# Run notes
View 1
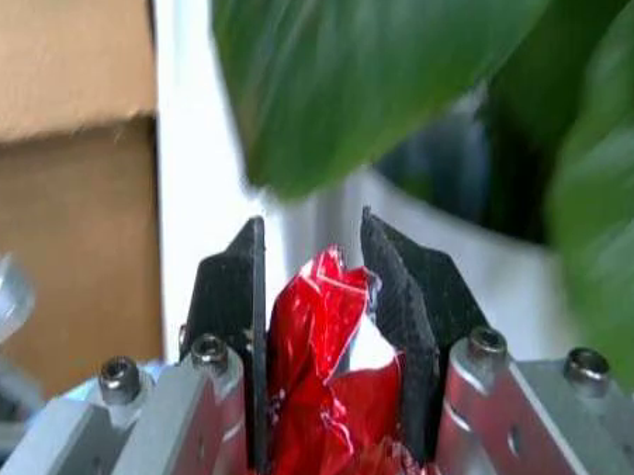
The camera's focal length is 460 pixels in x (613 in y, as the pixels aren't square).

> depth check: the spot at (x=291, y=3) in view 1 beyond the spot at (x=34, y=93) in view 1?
Nope.
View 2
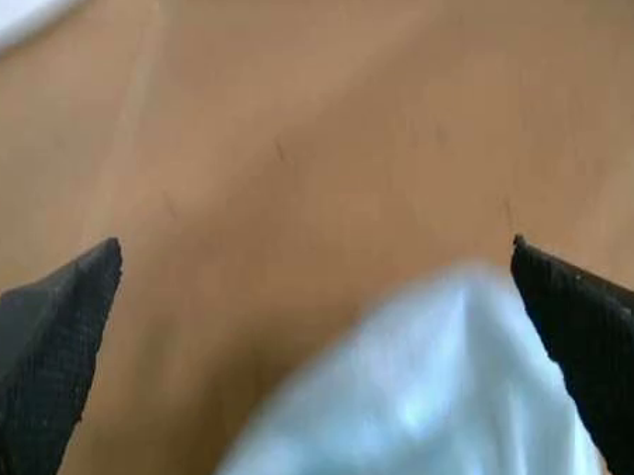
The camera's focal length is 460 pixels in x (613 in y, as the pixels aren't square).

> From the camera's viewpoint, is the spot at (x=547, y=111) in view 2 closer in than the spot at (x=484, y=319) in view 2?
Nope.
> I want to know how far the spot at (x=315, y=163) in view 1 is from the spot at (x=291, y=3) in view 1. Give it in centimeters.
5 centimeters.
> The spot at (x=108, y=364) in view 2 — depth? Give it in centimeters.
22 centimeters.
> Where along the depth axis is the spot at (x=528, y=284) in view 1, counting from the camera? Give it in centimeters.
33 centimeters.
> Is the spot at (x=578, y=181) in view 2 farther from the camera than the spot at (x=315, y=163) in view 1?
Yep.
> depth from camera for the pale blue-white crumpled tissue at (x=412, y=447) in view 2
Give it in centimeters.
18 centimeters.
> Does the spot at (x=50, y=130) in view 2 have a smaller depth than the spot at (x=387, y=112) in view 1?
Nope.
